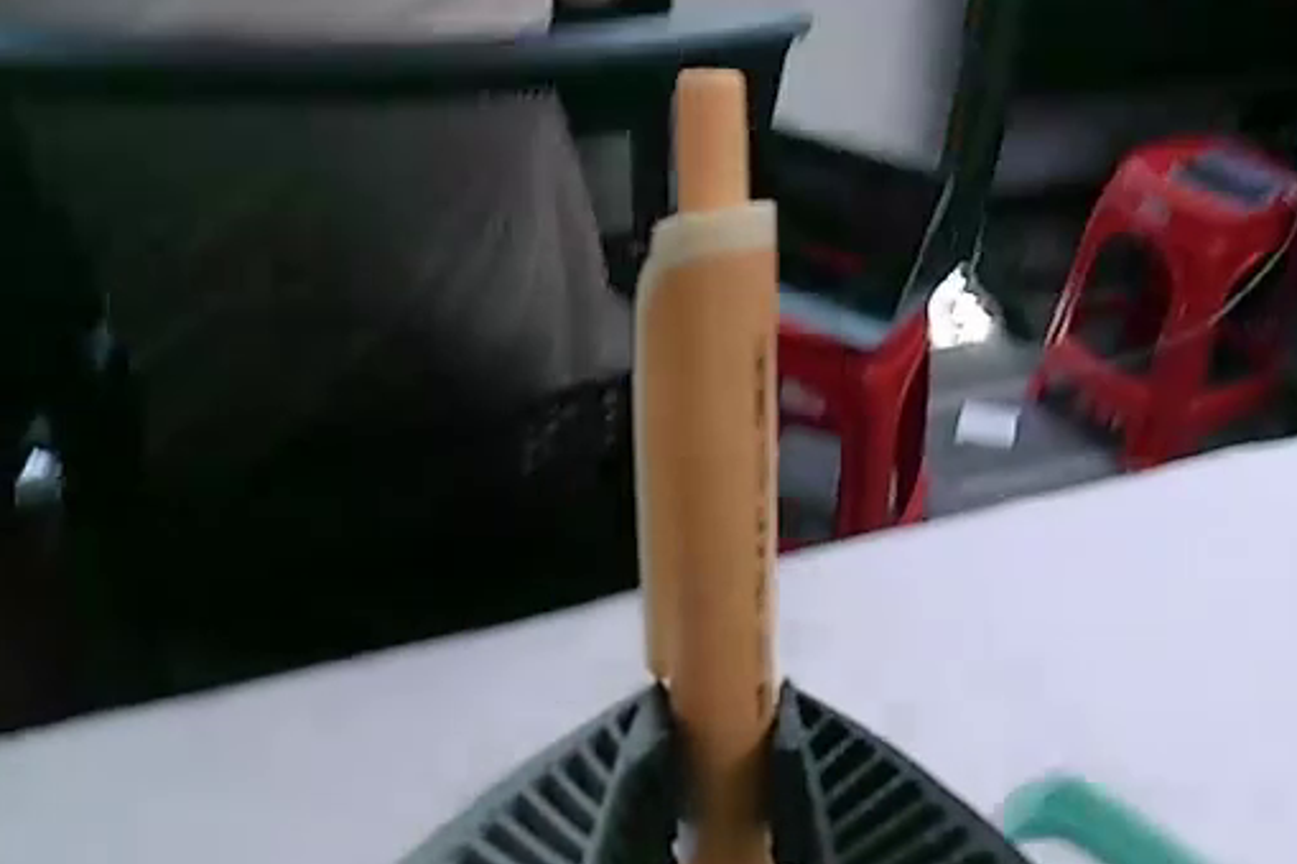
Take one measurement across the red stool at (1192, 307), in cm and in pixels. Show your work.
Actual span: about 38.0 cm
Opposite edges: (1074, 267), (1286, 339)
Span in pixels = sqrt((1286 - 1074)^2 + (339 - 267)^2) = 224 px
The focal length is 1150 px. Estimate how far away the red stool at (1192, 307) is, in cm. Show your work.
Depth = focal length * actual span / span in pixels = 1150 * 38.0 / 224 = 195.1 cm
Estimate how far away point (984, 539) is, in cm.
63.9
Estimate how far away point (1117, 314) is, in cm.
212.6
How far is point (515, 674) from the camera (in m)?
0.541
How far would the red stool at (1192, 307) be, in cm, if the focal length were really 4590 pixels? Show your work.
Depth = focal length * actual span / span in pixels = 4590 * 38.0 / 224 = 778.7 cm
